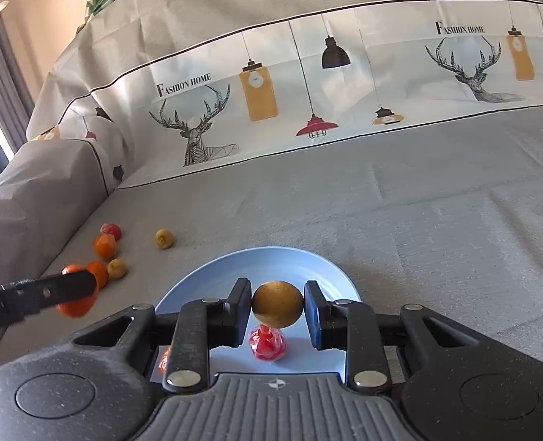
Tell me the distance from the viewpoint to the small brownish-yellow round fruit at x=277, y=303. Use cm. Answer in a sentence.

Along the camera's viewing axis, the small brownish-yellow round fruit at x=277, y=303 is 13.0 cm out.

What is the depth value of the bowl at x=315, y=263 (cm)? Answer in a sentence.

The bowl at x=315, y=263 appears at a camera distance of 29.4 cm.

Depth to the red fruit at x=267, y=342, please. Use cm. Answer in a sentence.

The red fruit at x=267, y=342 sits 23.3 cm from the camera.

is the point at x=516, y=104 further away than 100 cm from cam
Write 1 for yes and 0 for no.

0

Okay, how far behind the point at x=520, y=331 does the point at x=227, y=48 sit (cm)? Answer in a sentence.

With the point at x=520, y=331 set to zero depth, the point at x=227, y=48 sits at 39.5 cm.

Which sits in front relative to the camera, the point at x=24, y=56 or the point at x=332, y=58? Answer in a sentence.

For the point at x=24, y=56 versus the point at x=332, y=58, closer to the camera is the point at x=332, y=58.

